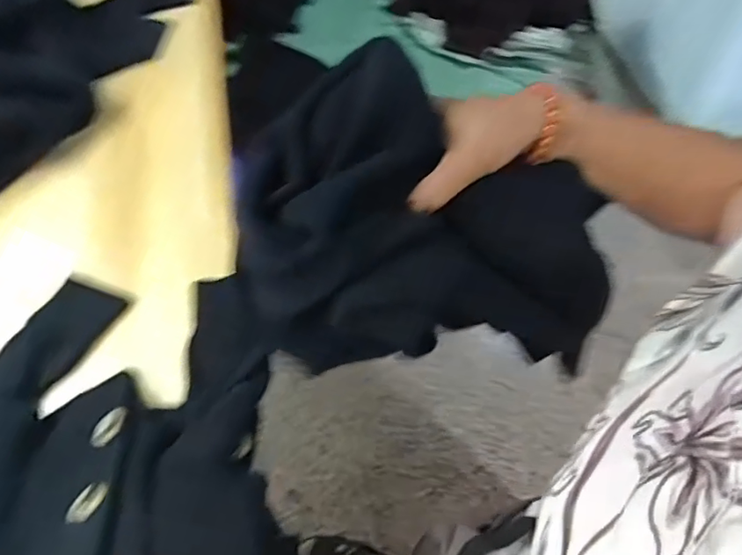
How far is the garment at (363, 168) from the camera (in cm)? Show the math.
Edges: (239, 204), (605, 204)
True size ≈ 26.0 cm
Size in pixels = 605 - 239 = 366 px
Focal length ≈ 570 px
Depth = focal length × true size / size in pixels = 570 × 26.0 / 366 = 40.5 cm
